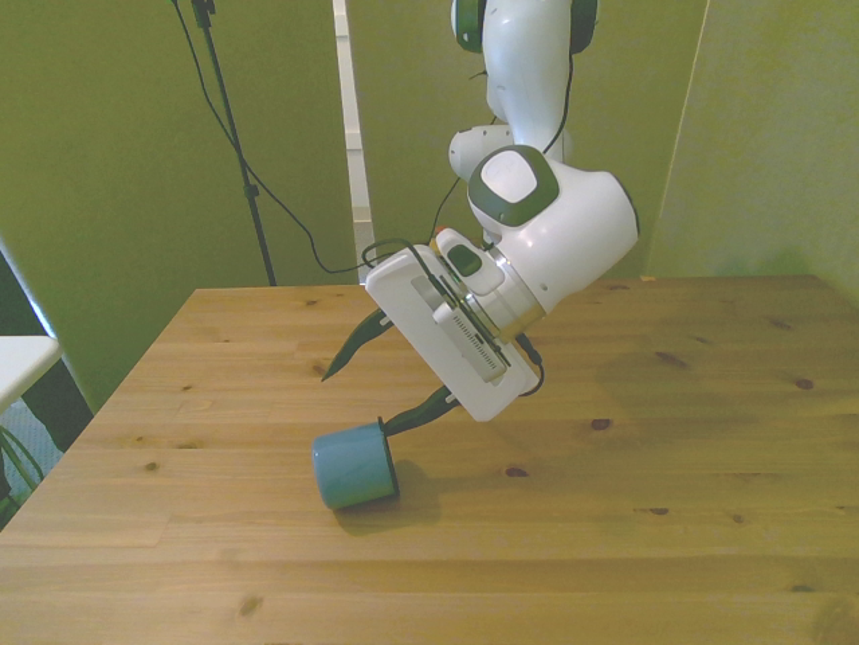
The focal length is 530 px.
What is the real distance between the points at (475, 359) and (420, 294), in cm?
8.8
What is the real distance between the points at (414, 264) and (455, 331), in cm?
8.1
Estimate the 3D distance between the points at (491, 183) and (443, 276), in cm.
11.1
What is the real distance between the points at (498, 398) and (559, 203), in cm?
20.4
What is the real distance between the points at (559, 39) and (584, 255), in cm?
29.5
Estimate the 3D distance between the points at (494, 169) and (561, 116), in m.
0.188
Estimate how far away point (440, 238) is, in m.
0.501
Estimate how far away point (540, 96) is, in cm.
64.7
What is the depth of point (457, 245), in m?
0.492
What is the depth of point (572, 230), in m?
0.485
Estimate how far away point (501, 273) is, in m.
0.497
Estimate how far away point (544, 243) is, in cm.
49.2
